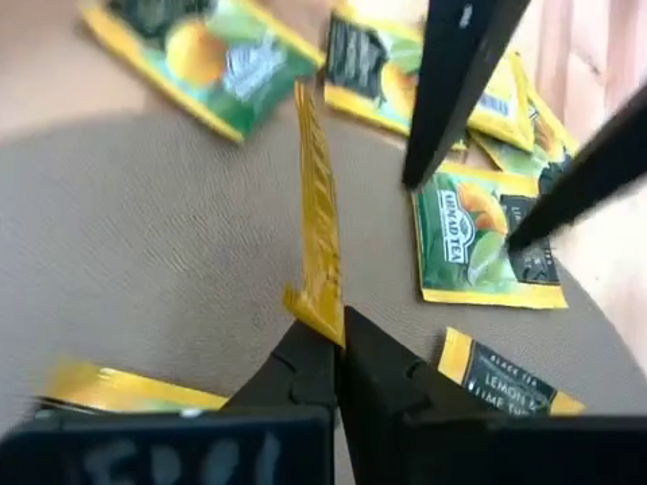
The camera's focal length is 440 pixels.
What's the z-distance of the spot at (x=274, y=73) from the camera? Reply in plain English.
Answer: Roughly 17.8 cm.
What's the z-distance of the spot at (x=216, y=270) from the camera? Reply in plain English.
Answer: Roughly 14.4 cm.
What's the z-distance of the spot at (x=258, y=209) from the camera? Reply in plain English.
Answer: Roughly 15.7 cm.
